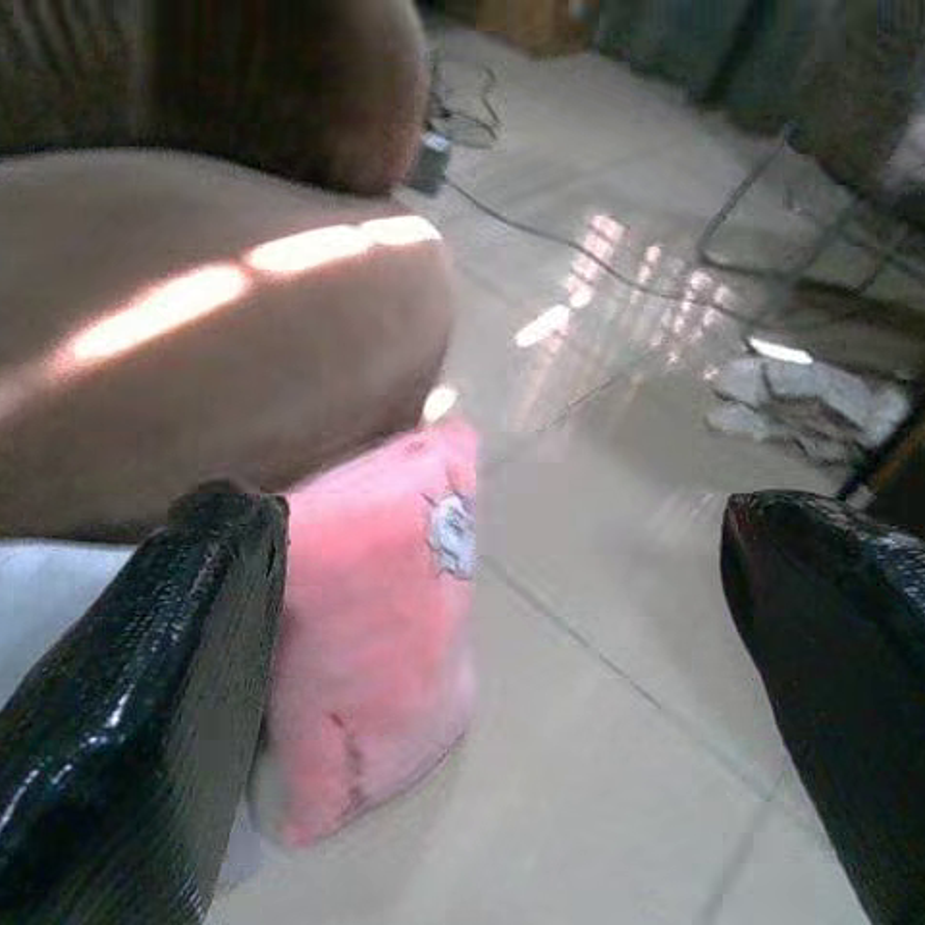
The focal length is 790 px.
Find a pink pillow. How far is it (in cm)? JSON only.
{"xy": [374, 675], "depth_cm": 70.7}
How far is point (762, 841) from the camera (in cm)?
91.5
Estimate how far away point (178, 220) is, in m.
0.791
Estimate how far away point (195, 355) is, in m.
0.656
